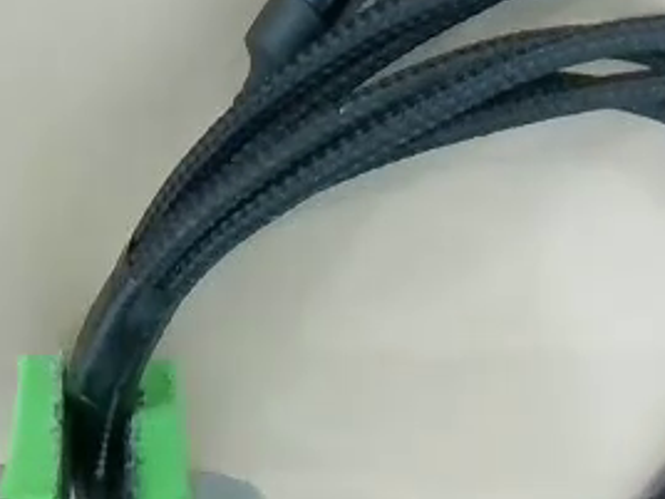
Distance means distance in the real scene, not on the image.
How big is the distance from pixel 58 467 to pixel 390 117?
67 mm

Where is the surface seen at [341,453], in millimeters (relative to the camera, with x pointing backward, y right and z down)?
(-175, 2, 40)

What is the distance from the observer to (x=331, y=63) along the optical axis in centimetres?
12.0

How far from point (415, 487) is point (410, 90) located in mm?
93

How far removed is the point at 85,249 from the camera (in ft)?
0.476

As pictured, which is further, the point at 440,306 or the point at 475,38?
the point at 440,306

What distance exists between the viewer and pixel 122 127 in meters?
0.135

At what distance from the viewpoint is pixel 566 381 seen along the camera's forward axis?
17.3 centimetres

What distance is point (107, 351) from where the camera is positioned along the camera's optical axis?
0.442ft

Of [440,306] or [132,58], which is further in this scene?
[440,306]

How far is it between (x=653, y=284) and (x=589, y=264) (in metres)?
0.016

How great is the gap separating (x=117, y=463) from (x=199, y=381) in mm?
23

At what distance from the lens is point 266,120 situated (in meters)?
0.124

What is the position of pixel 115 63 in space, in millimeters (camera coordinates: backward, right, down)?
(-130, -32, -28)

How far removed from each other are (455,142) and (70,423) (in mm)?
75

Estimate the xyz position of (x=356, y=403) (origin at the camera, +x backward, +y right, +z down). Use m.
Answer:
(-0.169, 0.005, 0.029)

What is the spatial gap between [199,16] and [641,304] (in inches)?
3.86

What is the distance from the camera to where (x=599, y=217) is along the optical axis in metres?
0.155

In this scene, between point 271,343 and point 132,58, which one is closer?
point 132,58

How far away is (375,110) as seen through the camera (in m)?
0.122

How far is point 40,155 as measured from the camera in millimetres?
136
